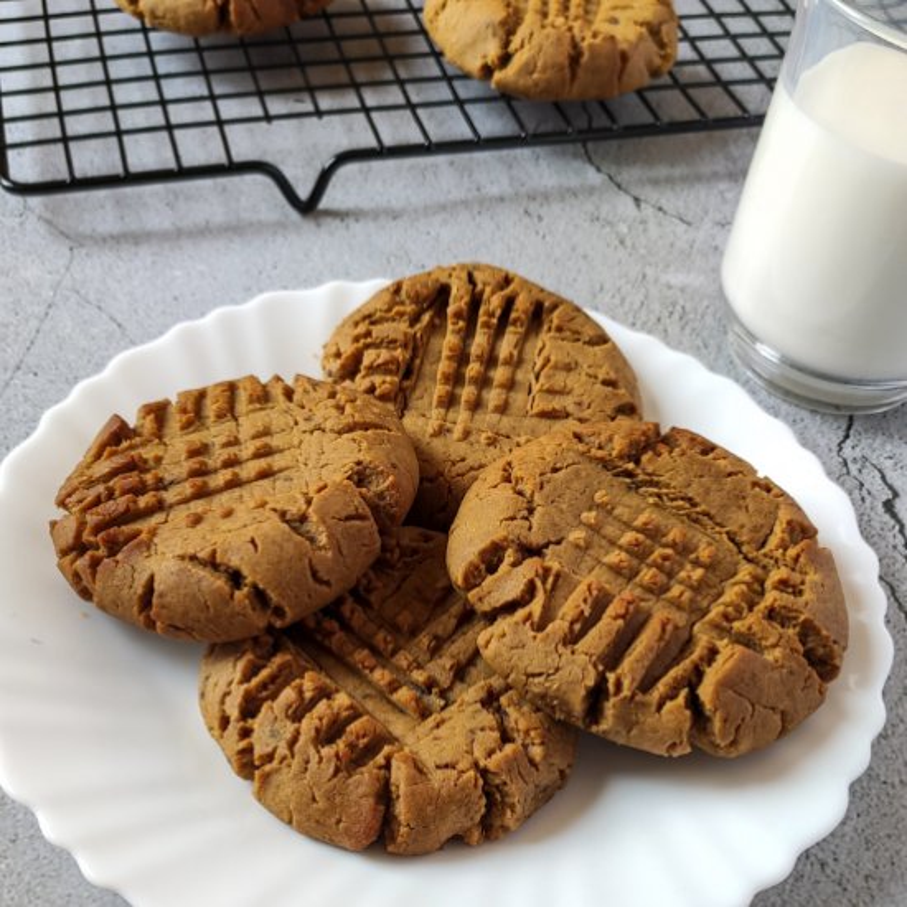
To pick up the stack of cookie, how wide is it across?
0.143 metres
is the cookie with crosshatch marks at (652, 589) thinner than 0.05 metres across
No
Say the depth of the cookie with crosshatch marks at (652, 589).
0.320 metres
